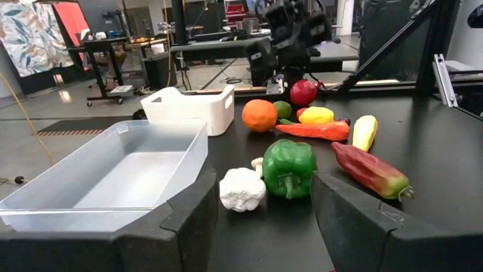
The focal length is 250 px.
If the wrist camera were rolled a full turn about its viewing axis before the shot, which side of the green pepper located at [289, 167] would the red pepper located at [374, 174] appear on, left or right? right
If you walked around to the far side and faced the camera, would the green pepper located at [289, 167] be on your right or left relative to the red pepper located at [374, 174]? right
